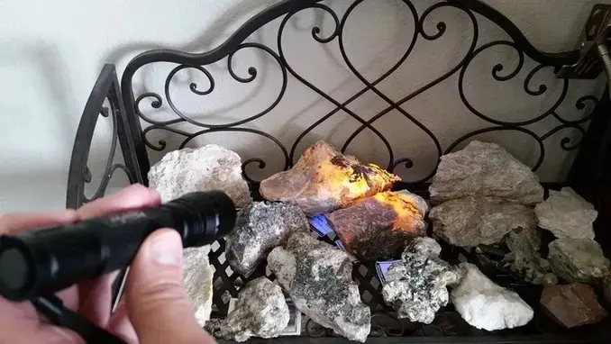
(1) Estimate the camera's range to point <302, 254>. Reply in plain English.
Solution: That's 97.1 centimetres.
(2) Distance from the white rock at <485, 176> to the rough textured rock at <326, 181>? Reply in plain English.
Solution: I get 17.2 centimetres.
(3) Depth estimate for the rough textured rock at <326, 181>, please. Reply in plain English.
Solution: 102.6 centimetres or so.
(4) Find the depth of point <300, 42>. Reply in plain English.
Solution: Its depth is about 100.3 centimetres.
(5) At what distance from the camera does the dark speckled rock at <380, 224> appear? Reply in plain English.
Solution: It's roughly 100.6 centimetres from the lens.
